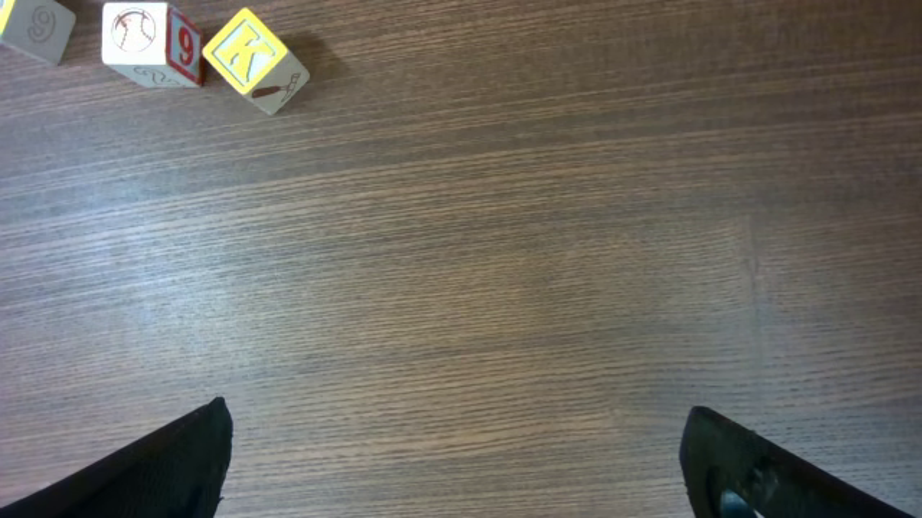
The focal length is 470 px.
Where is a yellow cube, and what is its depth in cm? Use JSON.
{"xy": [248, 55], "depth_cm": 21.2}
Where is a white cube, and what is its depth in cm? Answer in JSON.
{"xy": [151, 38], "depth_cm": 21.4}
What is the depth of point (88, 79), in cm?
24.6
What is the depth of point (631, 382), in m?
0.234
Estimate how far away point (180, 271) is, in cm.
24.3
